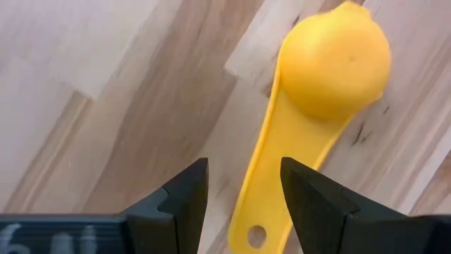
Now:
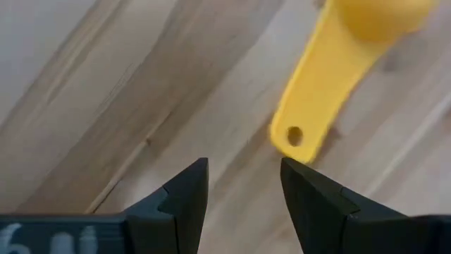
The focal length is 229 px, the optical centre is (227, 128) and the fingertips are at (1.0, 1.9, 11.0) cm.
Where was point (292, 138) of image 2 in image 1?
[253, 238]
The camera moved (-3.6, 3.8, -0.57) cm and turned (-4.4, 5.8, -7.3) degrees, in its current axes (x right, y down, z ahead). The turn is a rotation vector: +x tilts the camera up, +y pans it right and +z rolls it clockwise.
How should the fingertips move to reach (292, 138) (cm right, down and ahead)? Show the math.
In image 1: (253, 238)
Lens distortion: small
Corrected for the turn = (253, 238) rotated by (4.4, -5.8, 7.3) degrees = (217, 218)
Disparity in y = 218 - 138 = 80 px
Pixels from centre = 218 - 128 = 90 px
Depth = (focal length * move down - pixels from centre * move ahead) / disparity = (229 * 3.8 - 90 * (-0.57)) / 80 = (870.2 - (-51.3)) / 80 = 921.5 / 80 = 11.5 cm
Right of the camera = (x - centre x) * depth / focal length = (292 - 227) * 11.5 / 229 = 3.3 cm
Down from the camera = (y - centre y) * depth / focal length = (138 - 128) * 11.5 / 229 = 0.5 cm
From the fingertips = (right, down, depth) - fingertips = (3.3, 0.5, 11.5) - (1.0, 1.9, 11.0) = (2.3, -1.4, 0.5) cm
Would closing now pinch that exact spot? maybe
